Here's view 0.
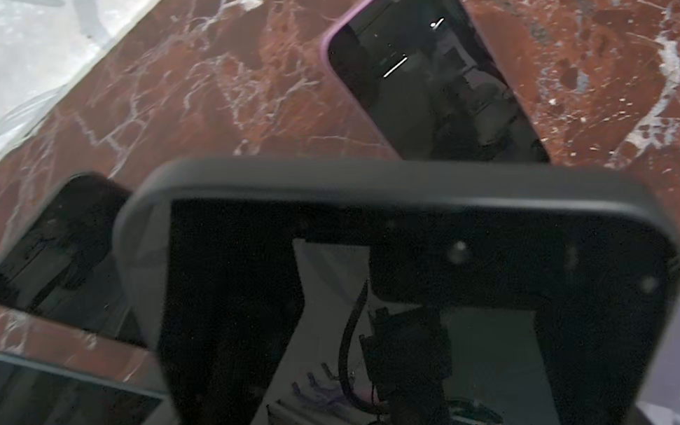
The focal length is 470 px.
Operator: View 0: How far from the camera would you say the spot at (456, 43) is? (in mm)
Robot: I'd estimate 218 mm.
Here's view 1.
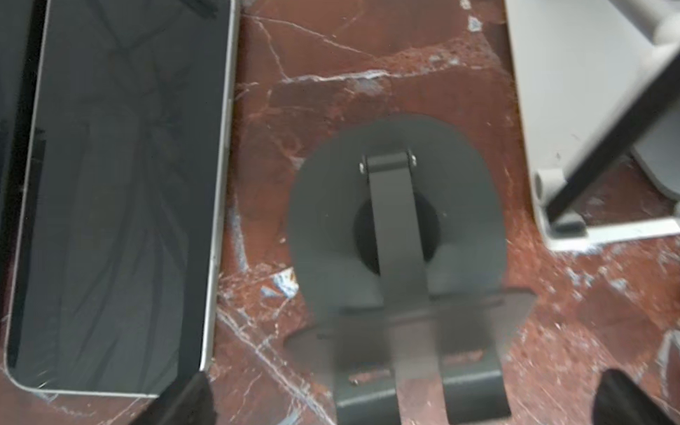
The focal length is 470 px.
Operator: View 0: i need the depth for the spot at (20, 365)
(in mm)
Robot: Estimated at 263 mm.
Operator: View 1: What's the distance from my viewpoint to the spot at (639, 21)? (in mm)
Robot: Looks like 118 mm.
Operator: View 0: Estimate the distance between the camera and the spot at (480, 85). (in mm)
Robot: Estimated at 231 mm.
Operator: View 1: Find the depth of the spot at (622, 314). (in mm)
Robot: The camera is 177 mm from the spot at (622, 314).
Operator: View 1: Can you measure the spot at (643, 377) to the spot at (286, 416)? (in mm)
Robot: Estimated: 134 mm.
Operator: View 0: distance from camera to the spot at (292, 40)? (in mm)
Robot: 427 mm from the camera.
